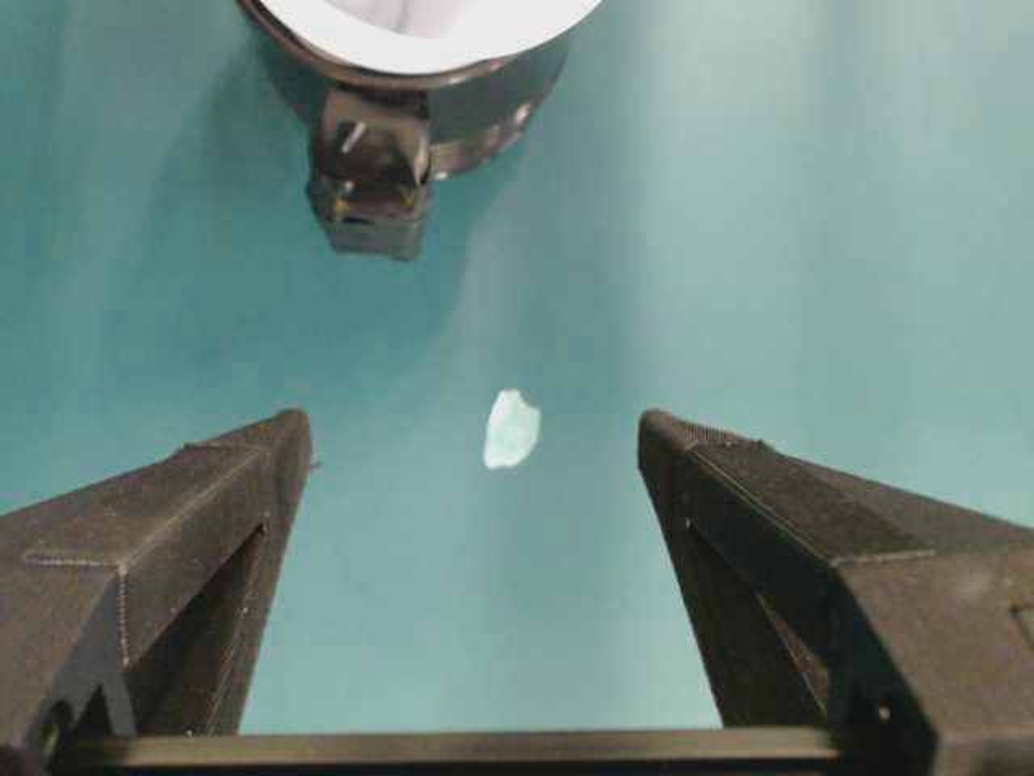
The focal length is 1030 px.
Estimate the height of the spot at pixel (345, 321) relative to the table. about 0 millimeters
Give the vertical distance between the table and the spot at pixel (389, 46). about 72 millimeters
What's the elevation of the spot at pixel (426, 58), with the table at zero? about 70 millimeters
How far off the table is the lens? about 244 millimeters
